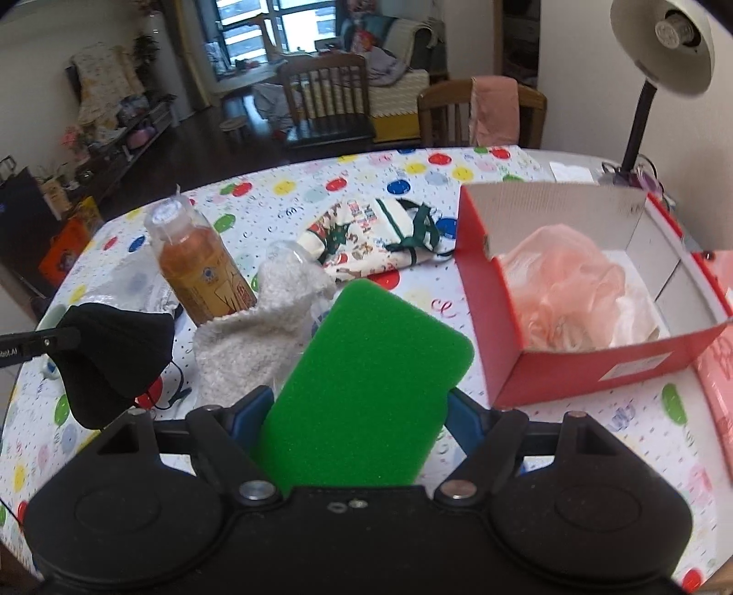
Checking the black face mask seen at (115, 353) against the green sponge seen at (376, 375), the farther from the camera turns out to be the black face mask.
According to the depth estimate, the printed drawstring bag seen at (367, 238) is 0.41 meters from the camera.
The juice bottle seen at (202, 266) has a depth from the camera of 0.26 meters.
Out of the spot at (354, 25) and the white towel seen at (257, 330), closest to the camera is the white towel seen at (257, 330).
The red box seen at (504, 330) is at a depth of 0.24 meters.
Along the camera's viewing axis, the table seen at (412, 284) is 0.39 meters out.
